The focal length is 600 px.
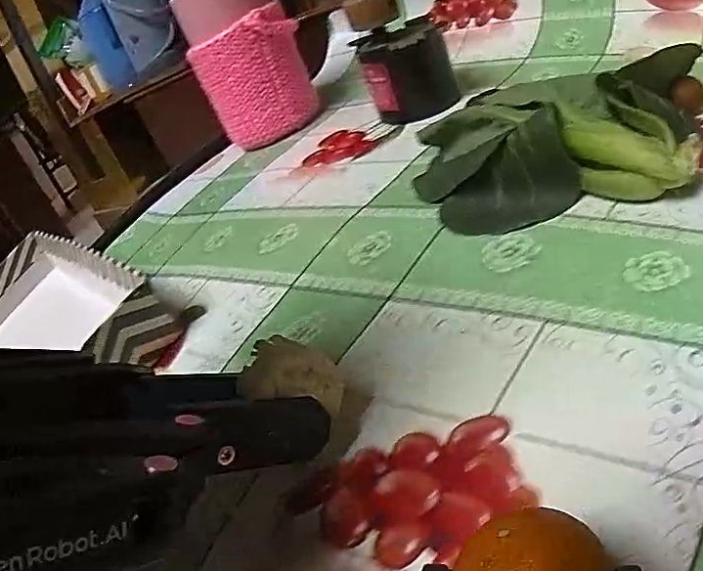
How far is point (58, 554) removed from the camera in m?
0.086

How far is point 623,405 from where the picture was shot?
0.152m

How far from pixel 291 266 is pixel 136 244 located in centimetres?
19.0

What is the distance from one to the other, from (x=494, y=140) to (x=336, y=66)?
36.4 centimetres

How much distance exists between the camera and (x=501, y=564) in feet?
0.310

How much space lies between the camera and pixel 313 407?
17.0 cm

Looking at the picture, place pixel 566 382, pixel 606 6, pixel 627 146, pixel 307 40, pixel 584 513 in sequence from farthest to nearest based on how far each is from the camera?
pixel 307 40, pixel 606 6, pixel 627 146, pixel 566 382, pixel 584 513

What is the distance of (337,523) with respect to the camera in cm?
16.4

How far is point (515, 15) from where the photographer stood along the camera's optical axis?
443 millimetres

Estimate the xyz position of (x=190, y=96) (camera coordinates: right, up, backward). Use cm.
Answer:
(-44.9, 51.0, -152.1)

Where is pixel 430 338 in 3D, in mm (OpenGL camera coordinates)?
(28, -19, -209)

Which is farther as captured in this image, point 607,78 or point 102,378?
point 607,78

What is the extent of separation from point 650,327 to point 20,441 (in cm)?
17.4

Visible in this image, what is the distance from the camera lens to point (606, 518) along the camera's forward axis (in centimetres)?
12.8

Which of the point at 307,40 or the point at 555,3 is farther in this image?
the point at 307,40

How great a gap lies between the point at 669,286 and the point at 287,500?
0.143 metres

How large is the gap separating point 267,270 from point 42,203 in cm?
392.5

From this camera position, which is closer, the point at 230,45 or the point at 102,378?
the point at 102,378

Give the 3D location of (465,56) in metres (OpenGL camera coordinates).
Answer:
(0.080, 0.189, -0.462)

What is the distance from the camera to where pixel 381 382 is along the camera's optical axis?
0.202 metres

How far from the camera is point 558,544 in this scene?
0.309ft

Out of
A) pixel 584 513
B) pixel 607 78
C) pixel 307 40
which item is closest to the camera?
pixel 584 513

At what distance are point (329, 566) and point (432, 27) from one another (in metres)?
0.328
